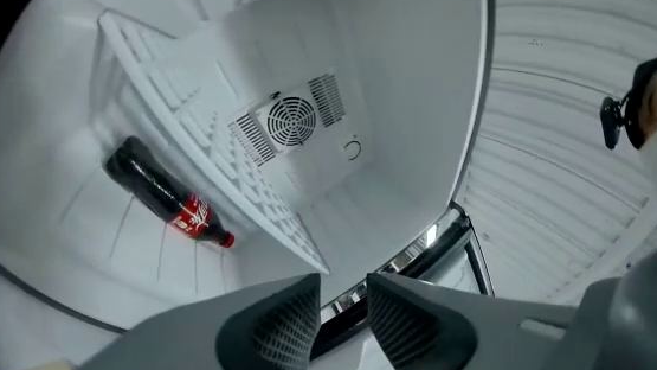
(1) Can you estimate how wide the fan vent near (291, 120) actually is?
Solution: 8.0 cm
